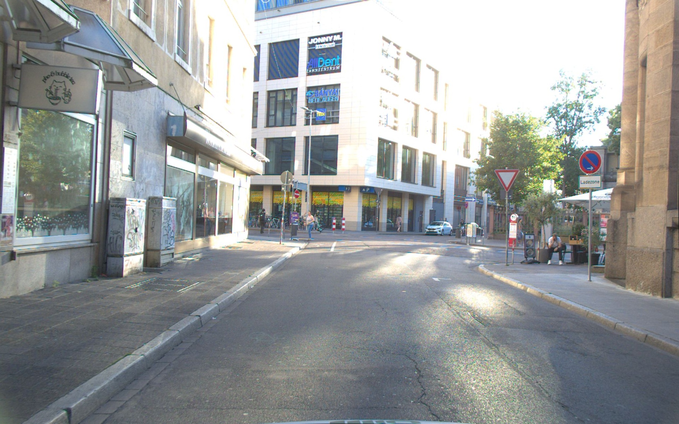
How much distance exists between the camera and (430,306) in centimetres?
940

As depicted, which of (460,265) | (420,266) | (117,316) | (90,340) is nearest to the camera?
(90,340)

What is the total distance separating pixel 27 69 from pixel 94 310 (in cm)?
335

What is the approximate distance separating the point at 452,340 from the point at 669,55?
849cm

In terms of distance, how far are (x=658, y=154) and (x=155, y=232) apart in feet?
37.1

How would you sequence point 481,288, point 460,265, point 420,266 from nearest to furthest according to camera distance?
1. point 481,288
2. point 420,266
3. point 460,265

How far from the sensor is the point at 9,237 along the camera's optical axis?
8005 mm

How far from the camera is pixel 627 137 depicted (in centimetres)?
1546

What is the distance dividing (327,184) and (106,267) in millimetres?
40158

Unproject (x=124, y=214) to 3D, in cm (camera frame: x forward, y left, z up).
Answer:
(1121, 433, -10)

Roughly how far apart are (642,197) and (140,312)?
34.7 ft

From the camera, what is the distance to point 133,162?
12418mm

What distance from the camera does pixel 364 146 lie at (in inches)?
1938

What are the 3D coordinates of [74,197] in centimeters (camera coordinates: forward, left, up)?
(1087, 515, 20)

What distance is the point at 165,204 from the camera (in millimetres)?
13657

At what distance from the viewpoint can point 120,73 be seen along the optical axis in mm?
10559

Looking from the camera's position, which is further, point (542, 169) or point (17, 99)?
point (542, 169)

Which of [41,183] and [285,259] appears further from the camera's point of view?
[285,259]

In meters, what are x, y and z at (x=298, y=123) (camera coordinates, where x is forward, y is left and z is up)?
(52.87, 4.31, 7.54)

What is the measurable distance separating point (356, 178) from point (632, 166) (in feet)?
114

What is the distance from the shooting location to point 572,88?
208 ft

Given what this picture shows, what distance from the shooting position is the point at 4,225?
7867mm

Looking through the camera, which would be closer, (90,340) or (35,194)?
(90,340)
